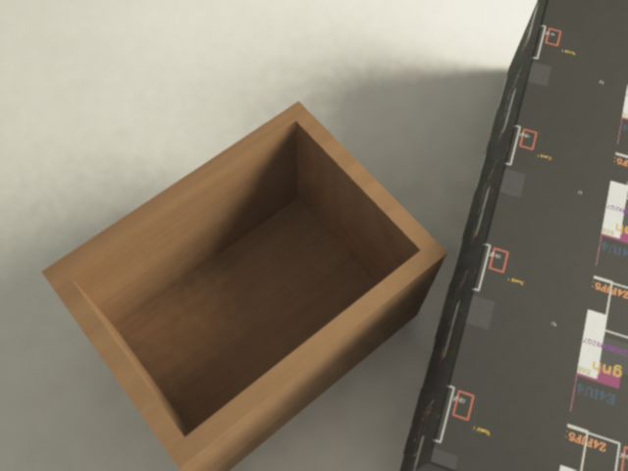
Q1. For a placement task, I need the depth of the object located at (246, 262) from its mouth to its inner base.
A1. 6.8 cm.

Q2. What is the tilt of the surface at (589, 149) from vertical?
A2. 90 deg.

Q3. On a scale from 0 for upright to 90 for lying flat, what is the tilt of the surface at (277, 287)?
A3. 90 deg.

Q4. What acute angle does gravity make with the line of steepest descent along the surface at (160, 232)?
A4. 0 deg.

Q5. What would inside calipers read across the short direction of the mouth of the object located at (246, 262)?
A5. 7.6 cm.

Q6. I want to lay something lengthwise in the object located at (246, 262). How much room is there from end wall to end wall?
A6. 10.9 cm.

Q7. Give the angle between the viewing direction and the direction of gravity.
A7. 25 deg.

